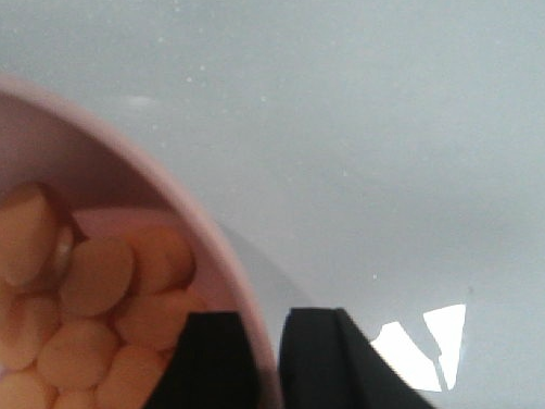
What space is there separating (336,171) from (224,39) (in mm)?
44

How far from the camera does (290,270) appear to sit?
0.145m

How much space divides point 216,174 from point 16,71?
0.196 feet

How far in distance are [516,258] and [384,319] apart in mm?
37

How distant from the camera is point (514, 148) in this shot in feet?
0.440

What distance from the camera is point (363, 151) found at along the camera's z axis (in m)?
0.137

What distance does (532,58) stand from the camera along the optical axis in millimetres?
131

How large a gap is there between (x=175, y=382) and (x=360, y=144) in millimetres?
76

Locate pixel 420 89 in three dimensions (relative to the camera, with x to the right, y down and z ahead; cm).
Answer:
(3.7, -2.8, 13.4)

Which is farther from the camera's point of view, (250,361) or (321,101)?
(321,101)

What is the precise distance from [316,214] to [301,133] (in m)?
0.022

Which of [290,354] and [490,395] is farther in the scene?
[490,395]

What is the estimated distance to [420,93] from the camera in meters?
0.134

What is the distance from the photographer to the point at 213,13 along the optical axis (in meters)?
0.134

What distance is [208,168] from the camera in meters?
0.141

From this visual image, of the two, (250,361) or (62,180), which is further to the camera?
(62,180)

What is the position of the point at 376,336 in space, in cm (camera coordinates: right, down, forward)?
(2.8, 3.6, 14.6)

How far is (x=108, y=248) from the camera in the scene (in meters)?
0.135

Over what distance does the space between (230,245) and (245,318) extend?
0.038 m

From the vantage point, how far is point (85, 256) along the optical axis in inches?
5.36

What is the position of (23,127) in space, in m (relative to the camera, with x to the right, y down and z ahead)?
(-0.051, -0.016, 0.109)
